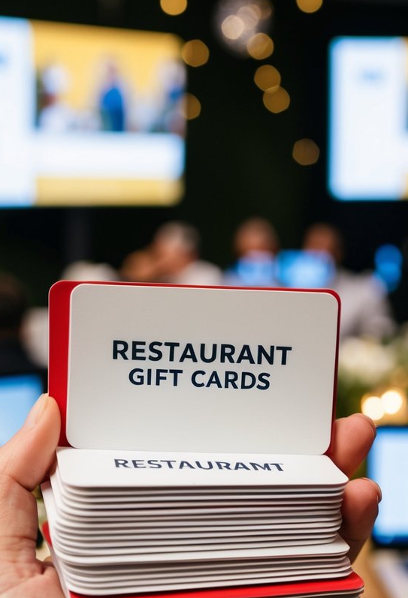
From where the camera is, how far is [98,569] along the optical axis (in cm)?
80

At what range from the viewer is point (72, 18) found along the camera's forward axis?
6.54m

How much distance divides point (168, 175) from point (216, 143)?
0.95 m

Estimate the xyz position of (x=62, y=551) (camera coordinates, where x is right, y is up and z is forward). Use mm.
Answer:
(-132, -236, 796)

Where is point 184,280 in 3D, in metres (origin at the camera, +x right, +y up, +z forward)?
(-0.12, 0.12, 5.45)

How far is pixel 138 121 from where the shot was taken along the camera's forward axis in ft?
21.1

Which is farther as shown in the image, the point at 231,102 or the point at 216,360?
the point at 231,102

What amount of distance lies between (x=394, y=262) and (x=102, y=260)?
8.83 feet

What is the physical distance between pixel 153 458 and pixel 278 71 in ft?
23.5

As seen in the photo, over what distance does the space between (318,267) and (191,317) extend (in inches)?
203

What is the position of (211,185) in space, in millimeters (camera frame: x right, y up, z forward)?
(65, 977, 7545)

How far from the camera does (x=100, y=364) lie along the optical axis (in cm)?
89

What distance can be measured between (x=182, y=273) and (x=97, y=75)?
5.99 ft

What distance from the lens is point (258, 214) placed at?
25.7 feet

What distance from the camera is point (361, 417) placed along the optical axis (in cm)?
97

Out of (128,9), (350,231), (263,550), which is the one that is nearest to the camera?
(263,550)

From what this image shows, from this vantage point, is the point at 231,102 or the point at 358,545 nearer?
the point at 358,545

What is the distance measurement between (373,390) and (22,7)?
492cm

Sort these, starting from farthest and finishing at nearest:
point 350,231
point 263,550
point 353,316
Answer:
point 350,231 > point 353,316 > point 263,550

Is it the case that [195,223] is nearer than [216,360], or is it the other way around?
[216,360]

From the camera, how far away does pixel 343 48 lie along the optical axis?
6.77m

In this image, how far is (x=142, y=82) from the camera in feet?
21.3

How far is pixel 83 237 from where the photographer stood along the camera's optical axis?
6647 millimetres
